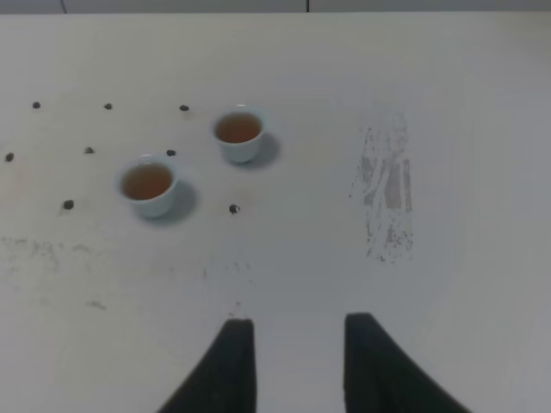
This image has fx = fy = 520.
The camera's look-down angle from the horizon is 50°.
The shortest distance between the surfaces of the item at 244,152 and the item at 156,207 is 5 centimetres.
